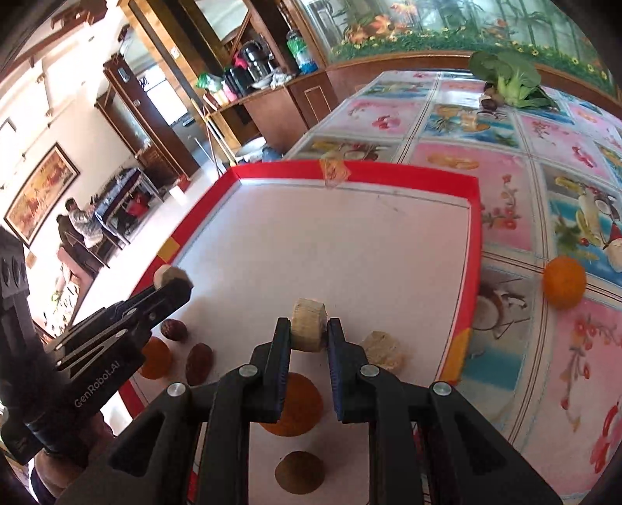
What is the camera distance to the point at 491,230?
0.129 meters

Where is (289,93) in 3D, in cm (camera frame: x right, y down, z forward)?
(-10.1, -93.1, 107.4)

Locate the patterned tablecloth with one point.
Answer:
(583, 369)

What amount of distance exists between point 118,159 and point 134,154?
0.342 meters

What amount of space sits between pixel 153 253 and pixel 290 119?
5.965ft

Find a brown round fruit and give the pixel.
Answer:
[299,472]

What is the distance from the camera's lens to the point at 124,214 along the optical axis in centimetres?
280.3

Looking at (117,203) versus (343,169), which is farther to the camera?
(117,203)

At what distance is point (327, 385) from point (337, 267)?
0.244 ft

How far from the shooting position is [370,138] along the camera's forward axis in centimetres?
25.4

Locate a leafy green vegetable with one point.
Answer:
(509, 79)

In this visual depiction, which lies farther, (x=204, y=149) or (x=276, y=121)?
(x=204, y=149)

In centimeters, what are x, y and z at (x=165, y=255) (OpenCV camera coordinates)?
(-14.5, -0.8, 21.3)

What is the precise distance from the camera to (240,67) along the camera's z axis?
1108 millimetres

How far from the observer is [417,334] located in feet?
0.364

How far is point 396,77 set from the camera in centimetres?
38.4

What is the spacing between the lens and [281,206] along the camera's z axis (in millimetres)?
212

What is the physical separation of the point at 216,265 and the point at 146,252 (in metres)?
2.551

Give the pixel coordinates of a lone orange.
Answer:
[564,283]

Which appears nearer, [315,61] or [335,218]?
[335,218]

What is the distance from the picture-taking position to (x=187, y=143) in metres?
3.057
